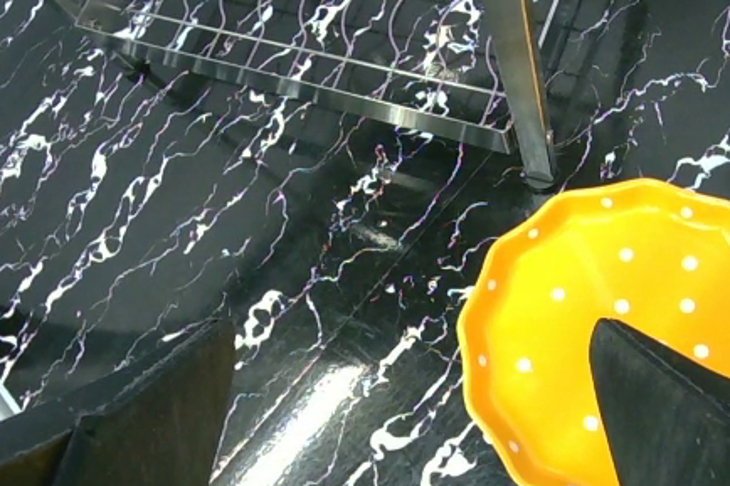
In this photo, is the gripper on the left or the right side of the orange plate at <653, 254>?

left

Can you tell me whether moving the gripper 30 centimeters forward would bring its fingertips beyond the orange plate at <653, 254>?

yes

